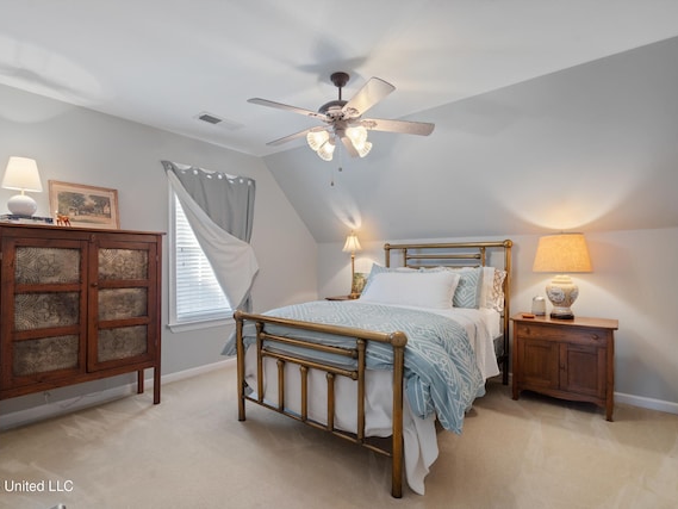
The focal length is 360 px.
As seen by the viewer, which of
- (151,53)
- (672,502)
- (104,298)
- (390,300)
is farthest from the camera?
(390,300)

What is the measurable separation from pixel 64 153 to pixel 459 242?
12.5 ft

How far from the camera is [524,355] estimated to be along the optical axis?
10.1 feet

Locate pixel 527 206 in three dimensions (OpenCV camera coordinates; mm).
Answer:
(1789, -451, 3338)

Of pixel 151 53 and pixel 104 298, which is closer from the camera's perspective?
pixel 151 53

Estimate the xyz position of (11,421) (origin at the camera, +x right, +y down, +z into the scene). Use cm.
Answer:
(-242, 124, 274)

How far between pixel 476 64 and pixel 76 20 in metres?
2.36

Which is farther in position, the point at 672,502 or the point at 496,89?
the point at 496,89

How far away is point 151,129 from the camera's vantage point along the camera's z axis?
142 inches

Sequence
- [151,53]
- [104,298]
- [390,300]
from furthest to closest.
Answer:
[390,300] > [104,298] > [151,53]

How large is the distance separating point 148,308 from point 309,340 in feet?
5.26

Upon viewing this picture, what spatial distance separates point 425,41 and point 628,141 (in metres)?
1.71

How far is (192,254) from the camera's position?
3952 millimetres

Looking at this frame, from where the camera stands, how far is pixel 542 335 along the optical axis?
117 inches

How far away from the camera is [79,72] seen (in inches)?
101

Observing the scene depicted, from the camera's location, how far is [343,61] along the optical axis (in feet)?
7.64

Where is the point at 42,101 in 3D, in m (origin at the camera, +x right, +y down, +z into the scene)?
(-2.37, -1.22, 2.95)

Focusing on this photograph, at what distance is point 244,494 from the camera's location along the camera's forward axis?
1910mm

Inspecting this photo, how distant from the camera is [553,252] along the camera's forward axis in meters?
3.01

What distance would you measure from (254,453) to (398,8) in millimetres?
2709

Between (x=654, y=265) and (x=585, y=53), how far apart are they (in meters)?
1.91

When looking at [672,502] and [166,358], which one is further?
[166,358]

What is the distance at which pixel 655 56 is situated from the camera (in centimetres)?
207
